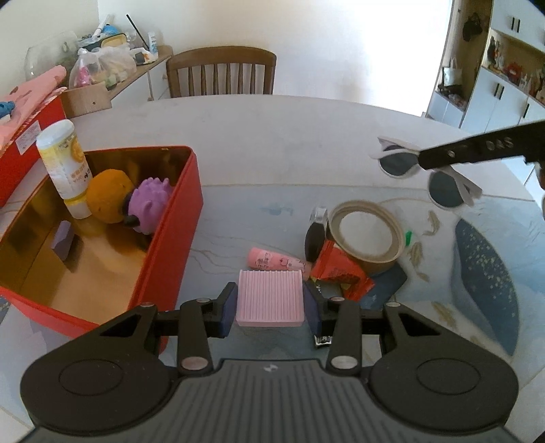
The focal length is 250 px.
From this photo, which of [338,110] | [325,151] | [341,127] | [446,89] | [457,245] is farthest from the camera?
[446,89]

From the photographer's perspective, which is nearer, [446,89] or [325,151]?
[325,151]

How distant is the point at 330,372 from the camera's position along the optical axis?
0.181 ft

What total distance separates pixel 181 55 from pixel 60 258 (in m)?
0.961

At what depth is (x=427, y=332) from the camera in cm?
7.1

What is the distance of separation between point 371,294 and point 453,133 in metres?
0.531

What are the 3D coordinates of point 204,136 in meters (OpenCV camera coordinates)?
(-0.099, -0.138, 0.362)

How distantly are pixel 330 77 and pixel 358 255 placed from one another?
3.618ft

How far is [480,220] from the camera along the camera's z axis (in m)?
0.274

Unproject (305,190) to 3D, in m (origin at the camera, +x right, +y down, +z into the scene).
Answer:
(0.041, -0.042, 0.287)

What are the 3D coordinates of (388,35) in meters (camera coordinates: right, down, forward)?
(0.543, -0.880, 0.828)

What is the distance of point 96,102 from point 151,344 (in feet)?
2.076

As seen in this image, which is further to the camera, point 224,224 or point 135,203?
point 224,224

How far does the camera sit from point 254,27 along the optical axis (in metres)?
0.821

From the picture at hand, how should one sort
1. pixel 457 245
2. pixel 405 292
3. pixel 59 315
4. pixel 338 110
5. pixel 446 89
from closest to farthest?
pixel 59 315 → pixel 405 292 → pixel 457 245 → pixel 338 110 → pixel 446 89

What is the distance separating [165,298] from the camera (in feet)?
0.542

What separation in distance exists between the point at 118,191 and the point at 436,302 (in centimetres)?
31.2

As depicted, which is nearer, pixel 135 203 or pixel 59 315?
pixel 59 315

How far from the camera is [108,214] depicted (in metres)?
0.206

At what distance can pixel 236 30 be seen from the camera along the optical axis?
82.7cm

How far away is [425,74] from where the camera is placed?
96.4 centimetres

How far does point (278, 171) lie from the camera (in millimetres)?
307

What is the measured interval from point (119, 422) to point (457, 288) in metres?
0.280
